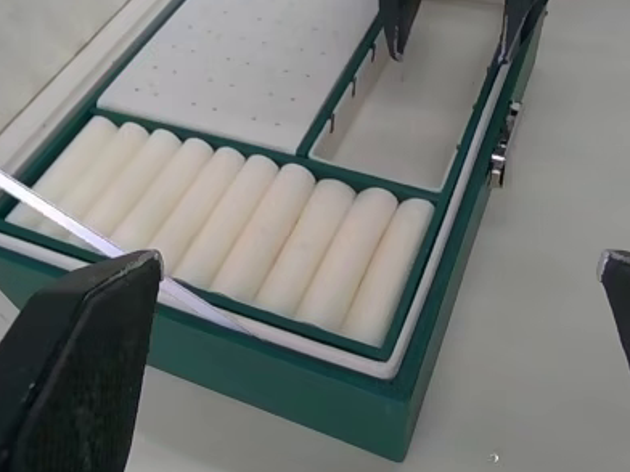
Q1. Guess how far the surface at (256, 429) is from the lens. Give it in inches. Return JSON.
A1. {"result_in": 9.2}

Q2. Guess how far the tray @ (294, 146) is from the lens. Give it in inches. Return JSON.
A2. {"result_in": 9.2}

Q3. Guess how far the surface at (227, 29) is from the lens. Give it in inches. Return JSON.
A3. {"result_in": 11.0}

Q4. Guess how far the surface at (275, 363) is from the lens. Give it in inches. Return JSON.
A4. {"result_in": 7.5}

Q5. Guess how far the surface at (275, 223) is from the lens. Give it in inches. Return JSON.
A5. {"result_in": 8.5}

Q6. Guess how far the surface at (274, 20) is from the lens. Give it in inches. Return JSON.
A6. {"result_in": 11.1}

